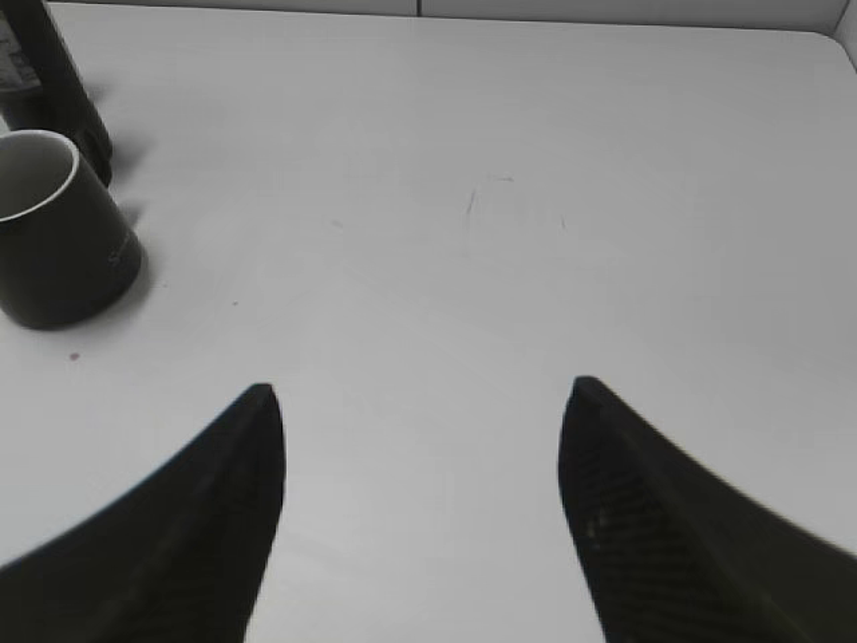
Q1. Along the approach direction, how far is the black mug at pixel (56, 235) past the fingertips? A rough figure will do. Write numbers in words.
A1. ten inches

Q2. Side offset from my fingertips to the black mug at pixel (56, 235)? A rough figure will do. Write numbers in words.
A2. eight inches left

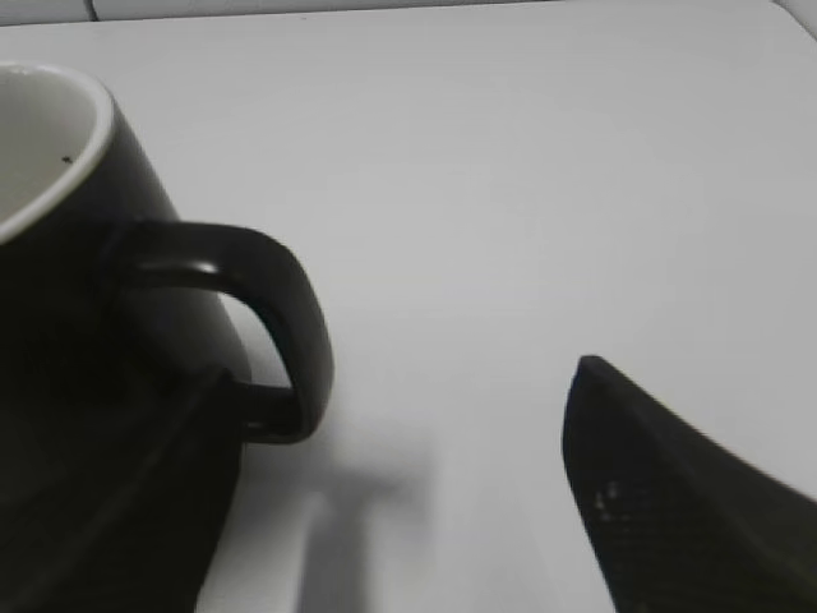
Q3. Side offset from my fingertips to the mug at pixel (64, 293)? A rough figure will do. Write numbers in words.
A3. two inches left

